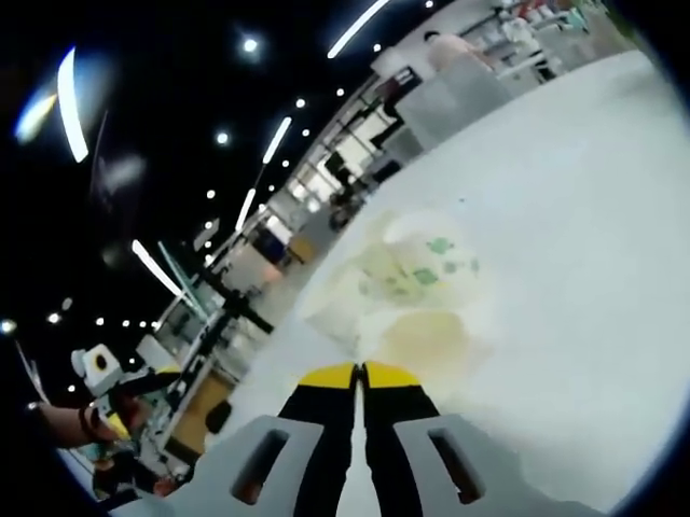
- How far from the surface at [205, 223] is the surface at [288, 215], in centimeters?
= 208.6
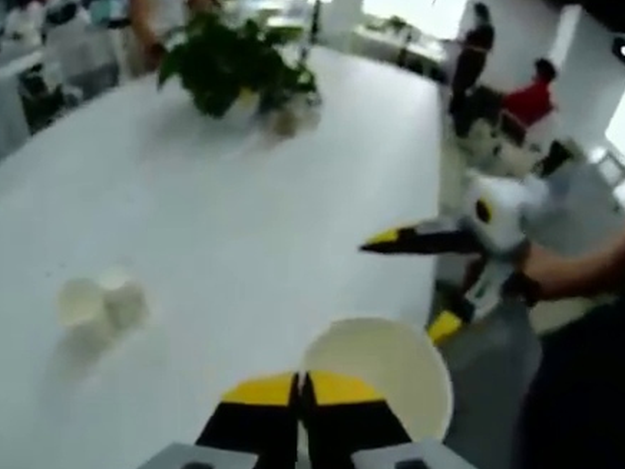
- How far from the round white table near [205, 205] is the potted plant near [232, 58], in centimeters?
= 33.2
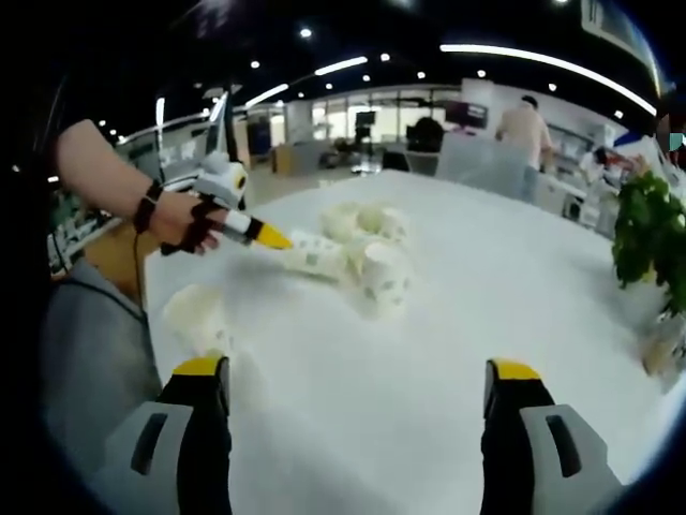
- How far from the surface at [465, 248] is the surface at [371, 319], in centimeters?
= 27.6
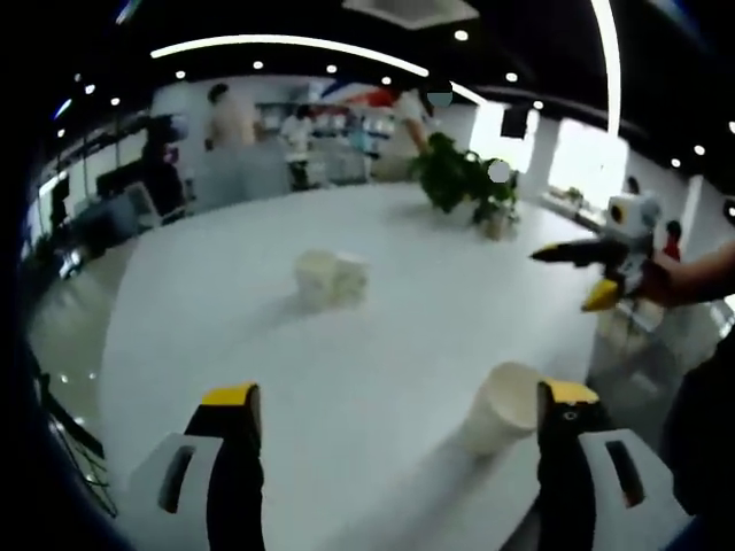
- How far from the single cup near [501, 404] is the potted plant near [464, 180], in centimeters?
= 68.8
